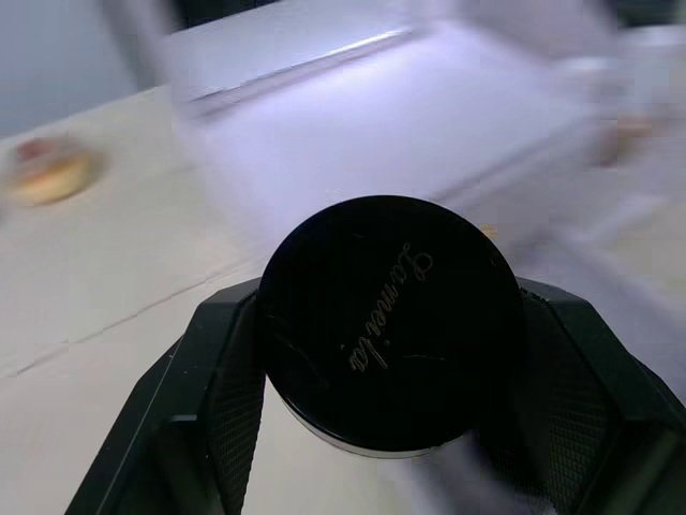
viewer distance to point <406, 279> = 8 centimeters.
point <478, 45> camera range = 24 centimeters.
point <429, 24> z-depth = 26 centimeters.
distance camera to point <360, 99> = 22 centimeters.
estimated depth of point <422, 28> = 26 centimeters.
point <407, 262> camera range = 8 centimeters.
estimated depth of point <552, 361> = 7 centimeters.
